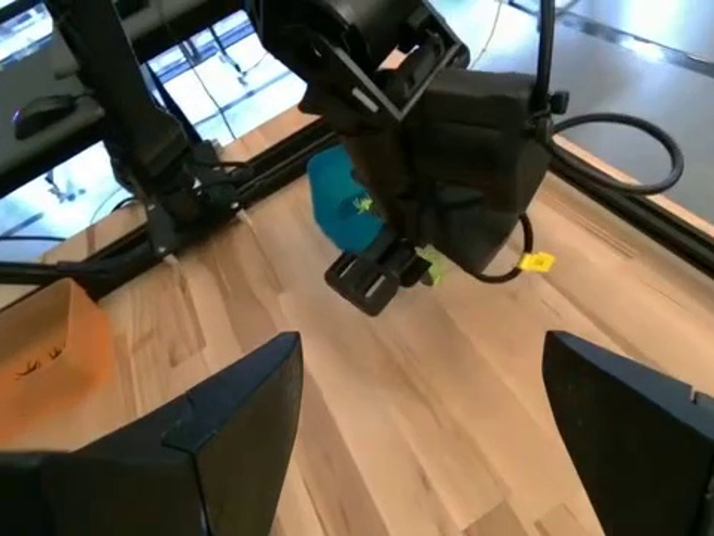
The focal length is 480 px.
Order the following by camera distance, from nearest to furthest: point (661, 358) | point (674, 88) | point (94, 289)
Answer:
point (661, 358) < point (94, 289) < point (674, 88)

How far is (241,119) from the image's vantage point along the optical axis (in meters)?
2.602

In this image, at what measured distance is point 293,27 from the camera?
240 mm

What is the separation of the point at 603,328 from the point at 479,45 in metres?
2.306

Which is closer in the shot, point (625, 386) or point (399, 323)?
point (625, 386)

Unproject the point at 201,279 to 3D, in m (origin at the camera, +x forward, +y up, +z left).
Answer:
(0.593, -0.013, 0.187)

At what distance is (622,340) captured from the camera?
14.36 inches

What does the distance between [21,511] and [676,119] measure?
2.028 metres

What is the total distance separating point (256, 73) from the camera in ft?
9.521

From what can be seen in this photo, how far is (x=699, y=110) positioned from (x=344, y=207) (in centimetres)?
166.8

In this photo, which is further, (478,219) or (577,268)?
(577,268)

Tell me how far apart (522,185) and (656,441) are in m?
0.212

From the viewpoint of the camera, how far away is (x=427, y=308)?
1.476 feet

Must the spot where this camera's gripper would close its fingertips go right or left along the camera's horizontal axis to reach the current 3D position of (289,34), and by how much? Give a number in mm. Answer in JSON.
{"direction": "left", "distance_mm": 51}

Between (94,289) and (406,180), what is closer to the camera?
(406,180)

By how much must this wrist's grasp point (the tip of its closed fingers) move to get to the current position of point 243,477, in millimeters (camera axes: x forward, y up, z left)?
(-35, -13, 34)

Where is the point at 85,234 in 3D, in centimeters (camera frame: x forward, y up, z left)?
(75.5, 5.1, 41.2)

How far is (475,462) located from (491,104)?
0.251 metres

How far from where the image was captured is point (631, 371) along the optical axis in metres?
0.080

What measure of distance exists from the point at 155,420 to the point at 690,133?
1.952 metres

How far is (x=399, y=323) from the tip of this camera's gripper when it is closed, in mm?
345

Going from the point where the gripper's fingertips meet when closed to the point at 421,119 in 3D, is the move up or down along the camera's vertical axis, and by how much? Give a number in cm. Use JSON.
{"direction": "up", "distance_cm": 10.0}

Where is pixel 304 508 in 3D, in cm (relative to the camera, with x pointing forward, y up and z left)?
(37.4, -18.6, 4.0)

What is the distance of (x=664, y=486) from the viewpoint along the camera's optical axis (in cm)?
6.5

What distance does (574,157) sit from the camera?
0.482 meters

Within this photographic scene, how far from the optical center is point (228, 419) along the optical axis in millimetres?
67

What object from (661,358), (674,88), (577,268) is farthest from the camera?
(674,88)
